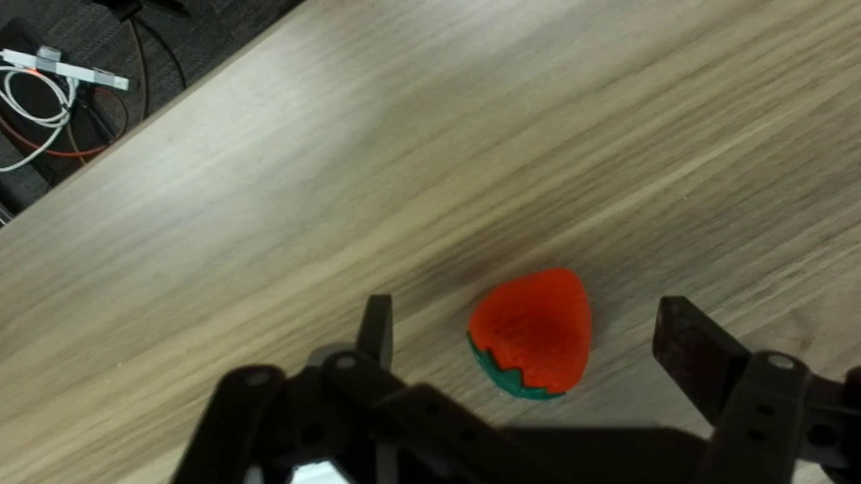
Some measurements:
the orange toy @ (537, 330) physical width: 1.8 in
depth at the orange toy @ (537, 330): 6.7 in
